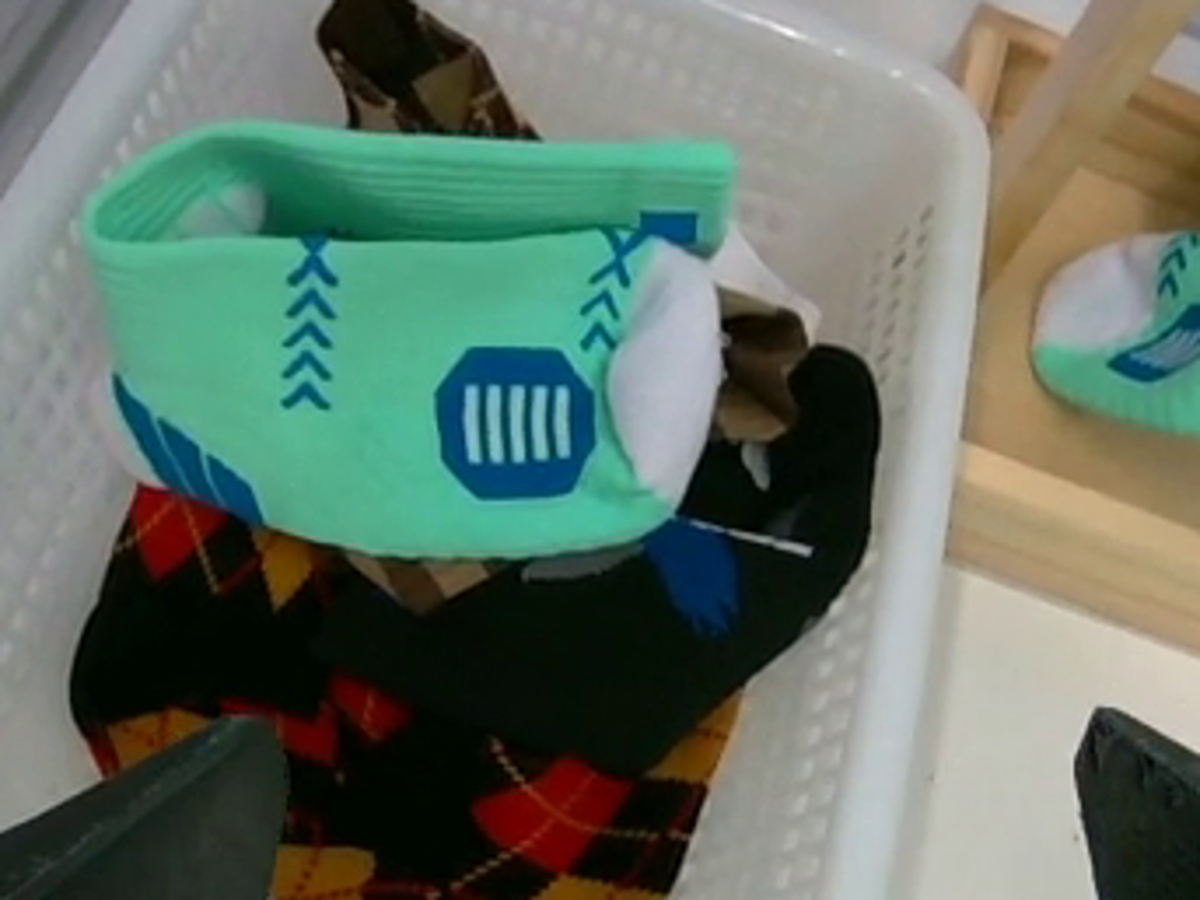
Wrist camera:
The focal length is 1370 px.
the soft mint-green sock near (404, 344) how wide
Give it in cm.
11cm
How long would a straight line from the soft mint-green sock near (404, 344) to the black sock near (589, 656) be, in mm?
102mm
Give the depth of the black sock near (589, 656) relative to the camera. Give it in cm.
40cm
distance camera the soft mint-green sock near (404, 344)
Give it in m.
0.37m
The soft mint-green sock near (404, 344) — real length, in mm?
165mm
